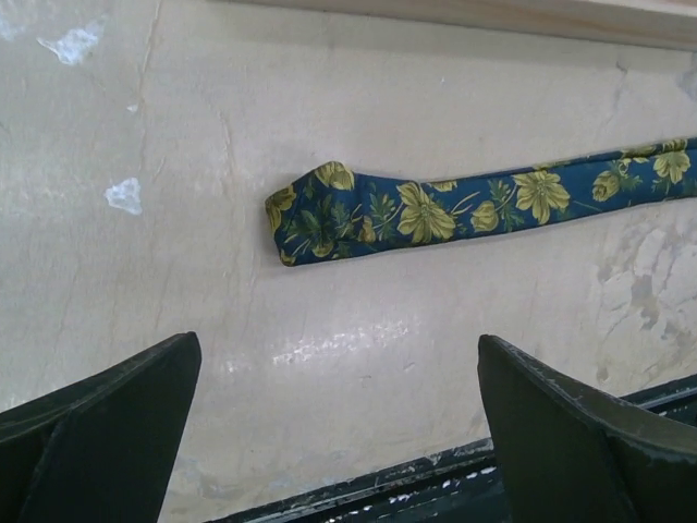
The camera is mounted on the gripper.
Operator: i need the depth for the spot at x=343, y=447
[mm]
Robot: 286 mm.
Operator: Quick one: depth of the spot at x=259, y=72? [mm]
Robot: 245 mm.
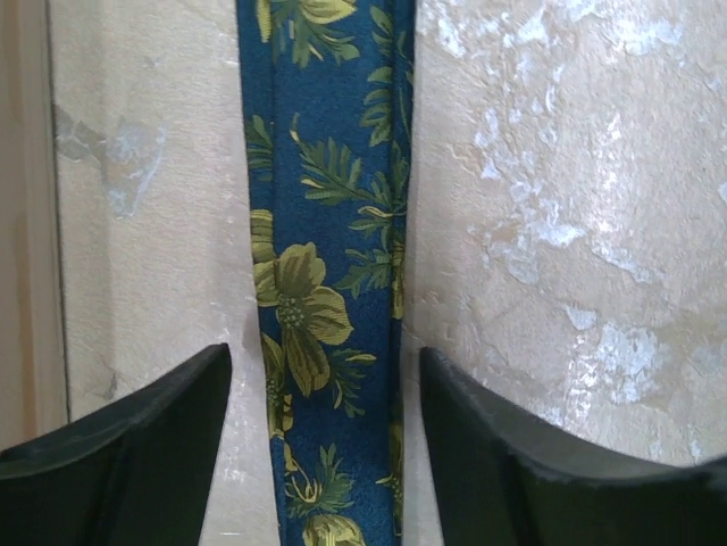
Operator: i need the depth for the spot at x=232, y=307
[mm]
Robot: 159 mm.
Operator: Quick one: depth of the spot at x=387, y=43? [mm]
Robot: 128 mm.
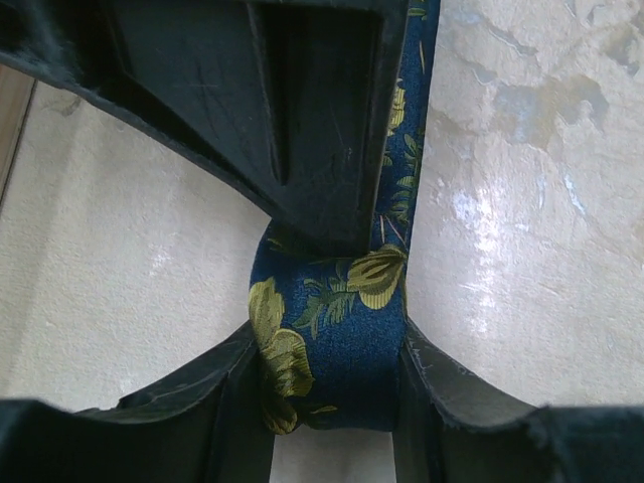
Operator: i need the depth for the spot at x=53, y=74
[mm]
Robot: 86 mm.
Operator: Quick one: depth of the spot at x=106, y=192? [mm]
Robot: 165 mm.
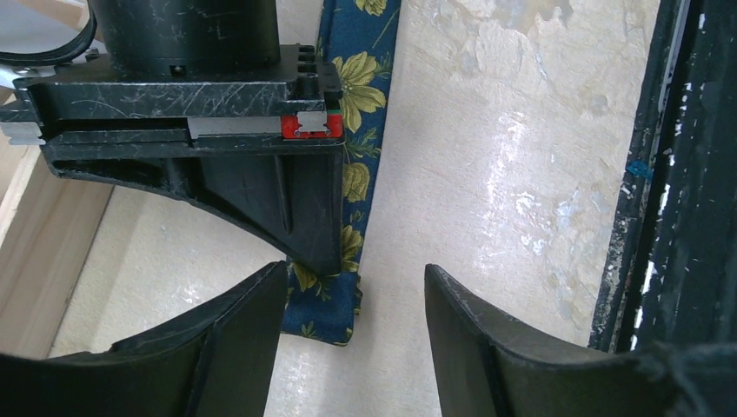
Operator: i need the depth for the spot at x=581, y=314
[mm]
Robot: 205 mm.
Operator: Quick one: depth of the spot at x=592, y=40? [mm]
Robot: 225 mm.
